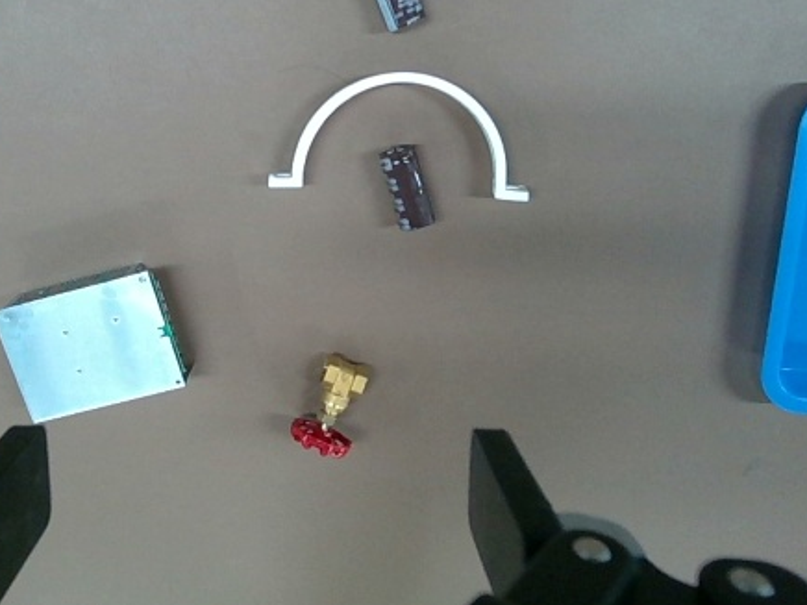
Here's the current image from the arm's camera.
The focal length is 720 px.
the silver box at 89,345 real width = 13.0 centimetres
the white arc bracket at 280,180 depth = 54.3 centimetres
